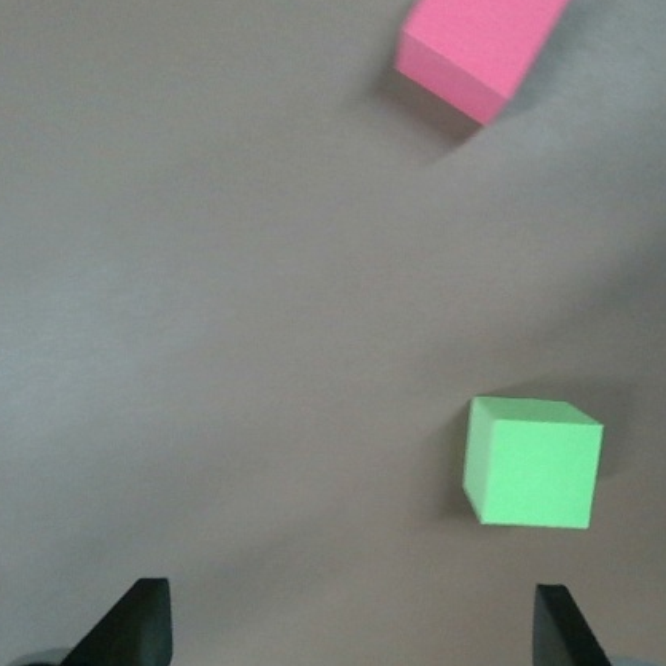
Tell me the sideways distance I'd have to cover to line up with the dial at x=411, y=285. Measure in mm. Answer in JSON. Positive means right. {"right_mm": null}
